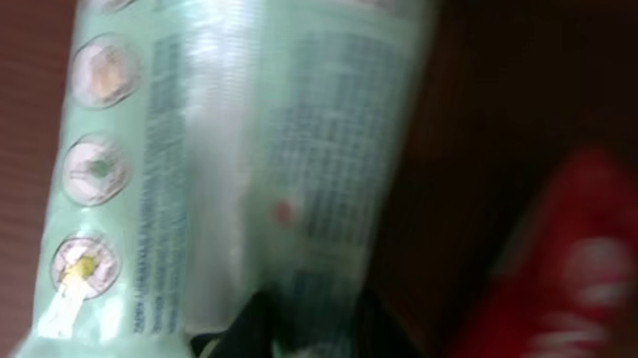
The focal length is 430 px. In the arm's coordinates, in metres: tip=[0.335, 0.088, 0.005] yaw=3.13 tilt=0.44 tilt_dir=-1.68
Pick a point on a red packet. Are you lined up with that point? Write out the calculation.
Red packet: pixel (534, 337)
Going straight down, the gripper lands at: (306, 328)
Offset right in the picture ≈ 0.050 m
Offset up in the picture ≈ -0.001 m
Picture right, in the arm's axes = (cos(yaw), sin(yaw)) = (cos(3.13), sin(3.13)) = (-1.000, 0.012)
Picture up, in the arm's axes = (-sin(yaw), cos(yaw)) = (-0.012, -1.000)
Move = offset right × picture right + offset up × picture up = 0.050 × (-1.000, 0.012) + (-0.001) × (-0.012, -1.000) = (-0.050, 0.002) m
New position = tip + move = (0.335, 0.088) + (-0.050, 0.002) = (0.285, 0.090) m
Length of the move = √((-0.050)² + 0.002²) = 0.050 m
Lined up (within 0.02 m)? 0.050 ≥ 0.02, so no
